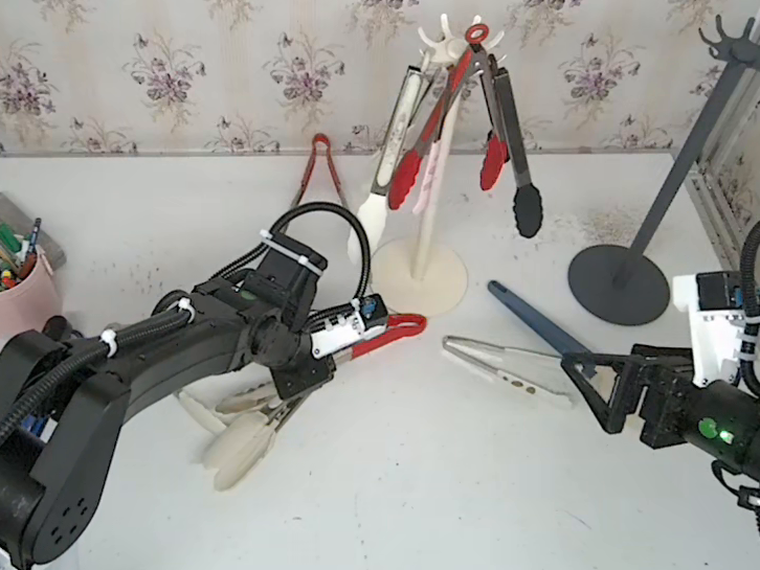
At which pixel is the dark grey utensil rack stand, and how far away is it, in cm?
(601, 278), 110.4 cm
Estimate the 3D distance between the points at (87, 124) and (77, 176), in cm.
8.4
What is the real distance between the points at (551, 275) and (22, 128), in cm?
85.2
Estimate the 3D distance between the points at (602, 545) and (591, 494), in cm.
5.7
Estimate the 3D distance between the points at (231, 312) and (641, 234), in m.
0.597
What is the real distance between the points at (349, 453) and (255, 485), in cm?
11.6
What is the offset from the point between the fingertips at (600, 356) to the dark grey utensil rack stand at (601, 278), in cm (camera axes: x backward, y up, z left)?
-40.2, 4.4, -14.6
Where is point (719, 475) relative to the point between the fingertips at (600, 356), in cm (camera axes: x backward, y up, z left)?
10.1, -7.7, -5.8
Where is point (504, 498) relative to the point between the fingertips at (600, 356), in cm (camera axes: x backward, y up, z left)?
-17.5, -19.3, 4.8
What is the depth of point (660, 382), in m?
0.601
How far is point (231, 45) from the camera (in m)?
1.128
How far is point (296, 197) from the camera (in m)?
1.176
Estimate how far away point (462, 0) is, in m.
1.092
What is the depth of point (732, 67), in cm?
77.7
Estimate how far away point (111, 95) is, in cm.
118.3
